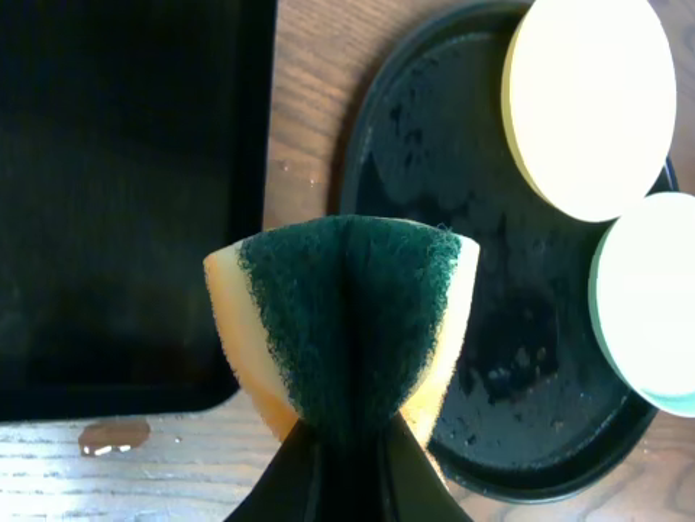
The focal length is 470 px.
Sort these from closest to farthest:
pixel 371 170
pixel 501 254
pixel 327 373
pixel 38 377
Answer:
pixel 327 373 → pixel 38 377 → pixel 371 170 → pixel 501 254

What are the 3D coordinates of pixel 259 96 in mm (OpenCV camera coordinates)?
(-46, -87, 249)

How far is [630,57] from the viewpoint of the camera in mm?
394

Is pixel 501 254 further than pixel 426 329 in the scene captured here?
Yes

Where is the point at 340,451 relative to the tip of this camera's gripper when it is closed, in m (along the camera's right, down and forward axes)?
(0.000, -0.003, -0.019)

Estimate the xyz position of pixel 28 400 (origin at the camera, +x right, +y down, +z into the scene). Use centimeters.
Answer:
(-13.5, 5.9, 19.7)

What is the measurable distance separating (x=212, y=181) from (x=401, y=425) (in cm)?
19.8

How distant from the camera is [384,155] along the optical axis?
300mm

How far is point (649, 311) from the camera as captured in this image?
404 millimetres

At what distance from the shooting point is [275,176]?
0.27 m

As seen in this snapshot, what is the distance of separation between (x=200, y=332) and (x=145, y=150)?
0.10m

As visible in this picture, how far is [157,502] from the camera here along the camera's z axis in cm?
22.6

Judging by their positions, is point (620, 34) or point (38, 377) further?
point (620, 34)

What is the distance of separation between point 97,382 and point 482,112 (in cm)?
30.0

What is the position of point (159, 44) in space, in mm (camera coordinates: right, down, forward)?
(-96, -111, 240)

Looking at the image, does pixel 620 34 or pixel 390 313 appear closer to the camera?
pixel 390 313

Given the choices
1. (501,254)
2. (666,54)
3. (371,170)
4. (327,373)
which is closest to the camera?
(327,373)

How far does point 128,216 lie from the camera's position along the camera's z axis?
227mm

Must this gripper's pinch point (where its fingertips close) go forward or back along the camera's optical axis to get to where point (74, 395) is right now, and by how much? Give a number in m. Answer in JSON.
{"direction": "forward", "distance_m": 0.112}

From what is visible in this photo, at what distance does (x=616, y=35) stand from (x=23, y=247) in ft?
1.45

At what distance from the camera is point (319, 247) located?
86 mm

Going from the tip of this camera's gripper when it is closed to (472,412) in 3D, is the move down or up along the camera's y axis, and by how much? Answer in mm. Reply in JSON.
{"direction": "down", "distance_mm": 70}

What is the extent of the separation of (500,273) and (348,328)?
283 mm

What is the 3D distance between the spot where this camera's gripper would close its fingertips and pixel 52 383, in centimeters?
17.2

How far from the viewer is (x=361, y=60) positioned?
304 mm

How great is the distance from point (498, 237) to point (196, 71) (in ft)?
0.75

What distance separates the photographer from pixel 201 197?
0.801 ft
